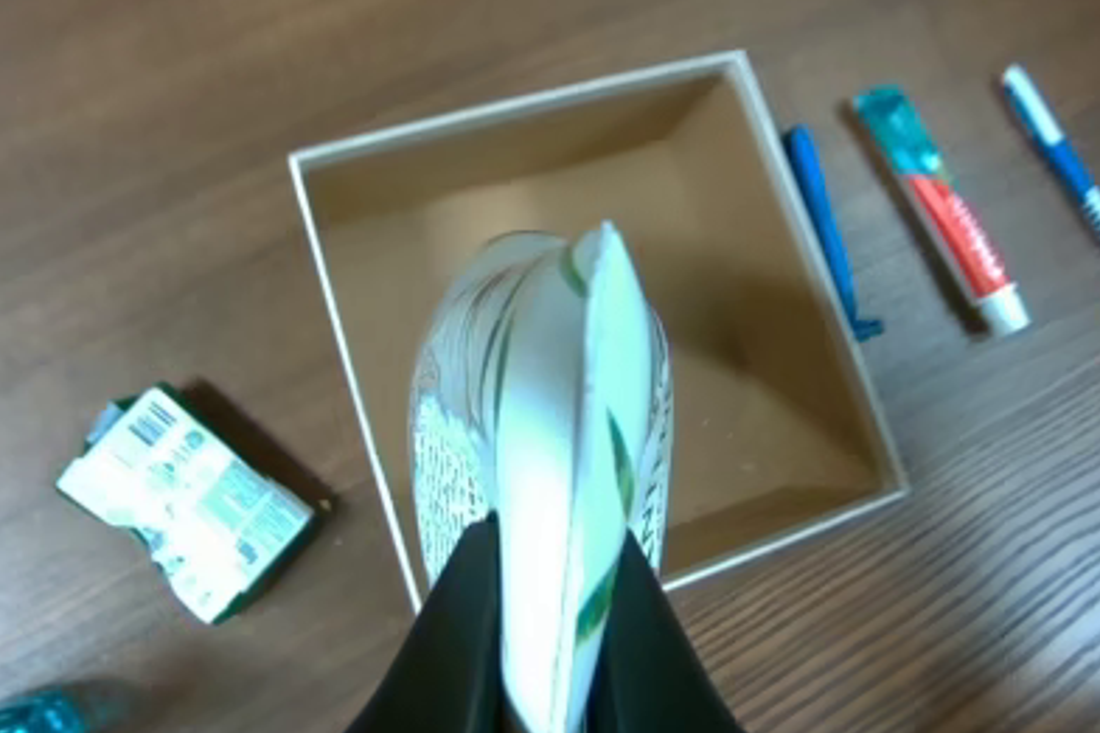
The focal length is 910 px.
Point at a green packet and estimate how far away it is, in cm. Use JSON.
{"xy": [158, 478], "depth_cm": 36.1}
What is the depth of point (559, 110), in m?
0.368
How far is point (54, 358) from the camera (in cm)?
39.5
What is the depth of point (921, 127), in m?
0.483
